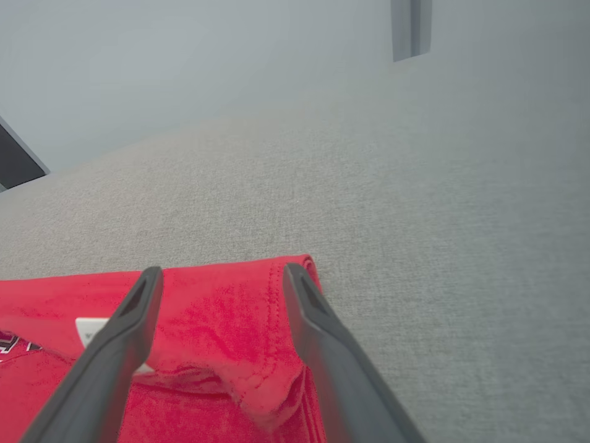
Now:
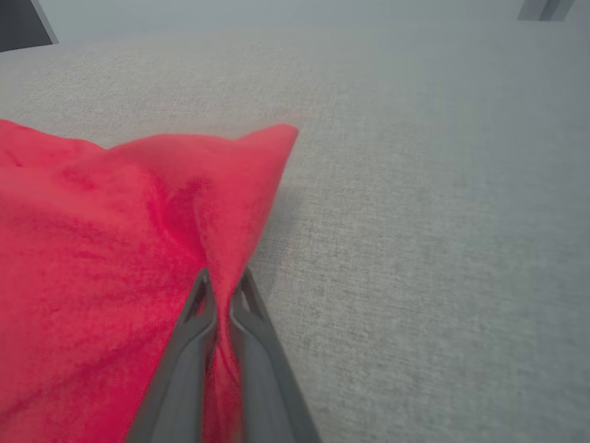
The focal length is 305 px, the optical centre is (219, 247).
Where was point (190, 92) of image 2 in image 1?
[124, 212]
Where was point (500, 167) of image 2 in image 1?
[294, 227]
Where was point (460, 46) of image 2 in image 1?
[295, 131]
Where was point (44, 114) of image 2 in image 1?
[34, 249]
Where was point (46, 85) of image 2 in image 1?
[33, 224]
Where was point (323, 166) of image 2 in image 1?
[196, 252]
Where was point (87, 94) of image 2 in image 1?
[60, 227]
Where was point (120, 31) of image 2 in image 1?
[91, 146]
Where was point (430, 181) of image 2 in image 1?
[253, 248]
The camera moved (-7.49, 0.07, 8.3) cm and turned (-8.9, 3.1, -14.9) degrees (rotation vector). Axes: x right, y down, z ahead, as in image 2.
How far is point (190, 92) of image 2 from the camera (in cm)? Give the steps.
Same point in image 1: (124, 212)
Lens distortion: small
With the camera's turn undone = (124, 212) rotated by (8.9, -3.1, 14.9) degrees = (121, 135)
Shift in x = 121 - 190 = -69 px
Pixels from centre = 121 - 219 = -98 px
Depth = (focal length * move right - pixels from centre * move ahead) / shift = (305 * (-7.49) - (-98) * 8.3) / (-69) = (-2284.45 - (-813.4)) / (-69) = -1471.05 / (-69) = 21.3 cm
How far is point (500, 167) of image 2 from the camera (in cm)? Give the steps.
Same point in image 1: (294, 227)
Lens distortion: too large to triangulate
Depth: about 12.8 cm
